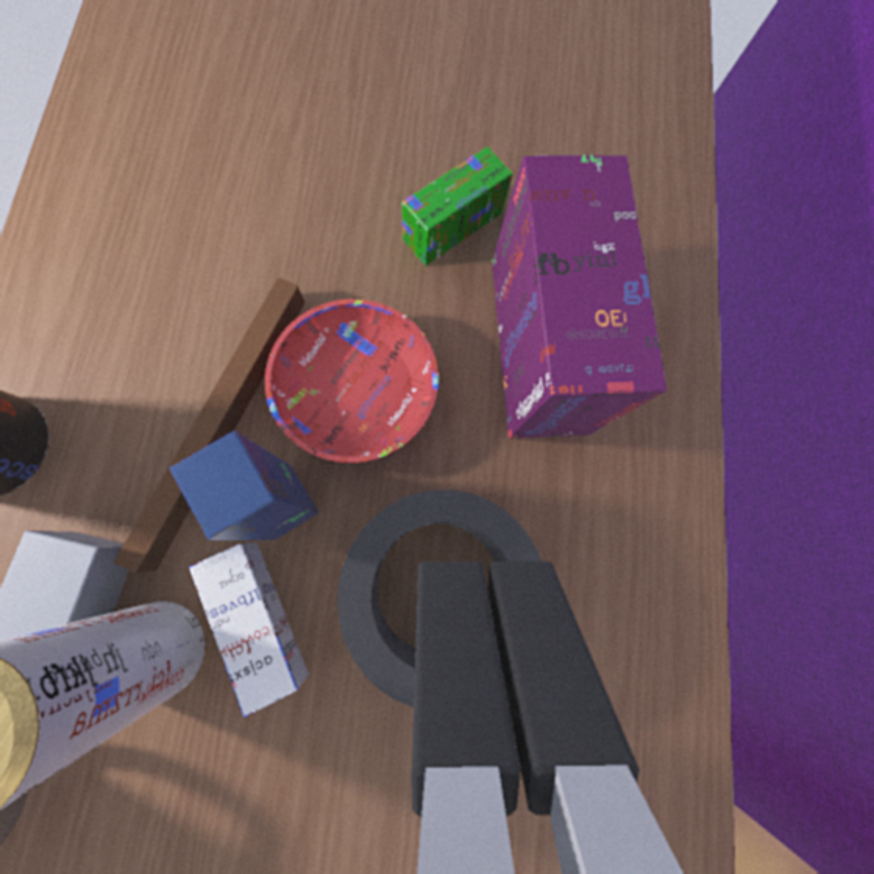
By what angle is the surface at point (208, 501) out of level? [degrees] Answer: ~0°
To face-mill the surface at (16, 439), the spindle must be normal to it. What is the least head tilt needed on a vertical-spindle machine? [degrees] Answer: ~90°
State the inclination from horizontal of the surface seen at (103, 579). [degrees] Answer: ~90°
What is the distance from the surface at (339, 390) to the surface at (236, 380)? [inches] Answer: ~2.5 in
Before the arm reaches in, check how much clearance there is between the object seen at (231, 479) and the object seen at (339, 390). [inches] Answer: ~0.5 in
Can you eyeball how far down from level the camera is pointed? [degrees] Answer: ~77°
